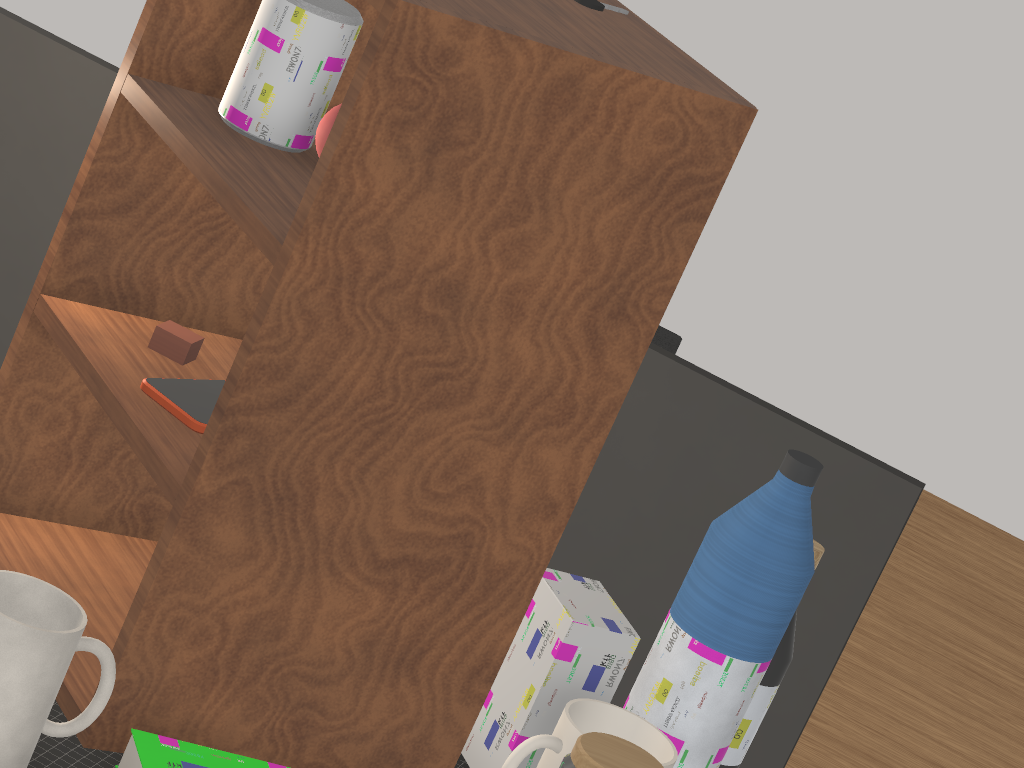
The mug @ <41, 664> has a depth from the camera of 6.7 ft.
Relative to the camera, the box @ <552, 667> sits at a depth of 7.6 ft.
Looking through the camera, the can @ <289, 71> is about 7.4 ft away.
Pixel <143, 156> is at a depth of 7.7 ft.
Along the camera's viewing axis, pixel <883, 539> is 8.9 ft out.
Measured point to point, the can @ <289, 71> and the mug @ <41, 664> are 1.6 ft apart.
